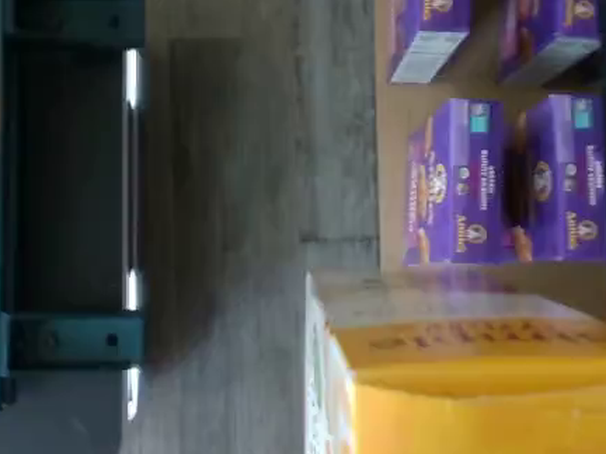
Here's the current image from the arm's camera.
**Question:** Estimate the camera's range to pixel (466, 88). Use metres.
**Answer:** 0.930

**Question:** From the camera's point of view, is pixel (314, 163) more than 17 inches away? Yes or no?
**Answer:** Yes.

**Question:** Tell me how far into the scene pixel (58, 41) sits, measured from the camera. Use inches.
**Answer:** 24.0

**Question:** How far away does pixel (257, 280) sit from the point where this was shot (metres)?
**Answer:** 0.979

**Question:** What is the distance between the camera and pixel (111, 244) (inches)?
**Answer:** 25.2

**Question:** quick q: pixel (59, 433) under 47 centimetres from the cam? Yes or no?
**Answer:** No.

